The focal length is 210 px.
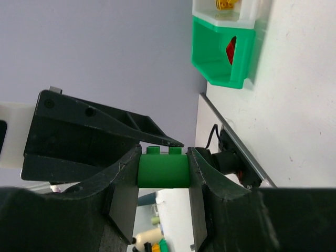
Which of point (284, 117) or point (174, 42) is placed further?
point (174, 42)

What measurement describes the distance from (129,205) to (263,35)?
0.397 m

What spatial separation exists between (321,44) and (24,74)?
2.238 ft

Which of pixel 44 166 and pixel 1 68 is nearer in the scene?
pixel 44 166

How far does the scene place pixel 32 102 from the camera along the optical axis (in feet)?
2.093

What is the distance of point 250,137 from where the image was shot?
1.598ft

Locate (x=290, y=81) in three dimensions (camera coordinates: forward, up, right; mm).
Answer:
(338, 71, 196)

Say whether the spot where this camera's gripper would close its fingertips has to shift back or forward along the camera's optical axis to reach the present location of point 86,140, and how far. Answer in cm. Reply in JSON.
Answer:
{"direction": "forward", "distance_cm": 4.2}

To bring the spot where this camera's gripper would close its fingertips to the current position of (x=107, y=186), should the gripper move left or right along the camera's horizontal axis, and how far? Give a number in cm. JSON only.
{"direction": "left", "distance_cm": 1.9}

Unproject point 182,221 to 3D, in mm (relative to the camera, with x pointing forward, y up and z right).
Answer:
(2292, -1083, 109)

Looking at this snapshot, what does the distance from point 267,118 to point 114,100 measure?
48.2 centimetres

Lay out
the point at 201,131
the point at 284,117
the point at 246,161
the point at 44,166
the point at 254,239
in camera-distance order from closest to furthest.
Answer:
1. the point at 254,239
2. the point at 44,166
3. the point at 284,117
4. the point at 246,161
5. the point at 201,131

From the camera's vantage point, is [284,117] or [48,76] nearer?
[284,117]

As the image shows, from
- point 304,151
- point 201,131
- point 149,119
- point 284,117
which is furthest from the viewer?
point 201,131

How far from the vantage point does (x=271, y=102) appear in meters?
0.392

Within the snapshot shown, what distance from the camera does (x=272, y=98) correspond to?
0.388m

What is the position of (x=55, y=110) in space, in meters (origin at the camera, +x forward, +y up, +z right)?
(0.166, 0.012, -0.094)

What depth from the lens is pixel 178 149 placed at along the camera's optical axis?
14.1 centimetres

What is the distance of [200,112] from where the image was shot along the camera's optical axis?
78.1cm

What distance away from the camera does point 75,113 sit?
0.168m

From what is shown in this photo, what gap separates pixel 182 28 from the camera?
1.991 feet

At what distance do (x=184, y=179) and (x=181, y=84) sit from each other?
0.617 metres

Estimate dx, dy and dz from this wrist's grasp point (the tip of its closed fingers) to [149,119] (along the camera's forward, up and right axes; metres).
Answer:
(0.065, 0.023, -0.018)

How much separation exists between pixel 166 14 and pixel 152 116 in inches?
13.69

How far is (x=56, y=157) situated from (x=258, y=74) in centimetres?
38.8

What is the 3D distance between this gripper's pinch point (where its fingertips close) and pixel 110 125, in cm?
5.2

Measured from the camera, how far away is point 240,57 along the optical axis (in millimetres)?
404
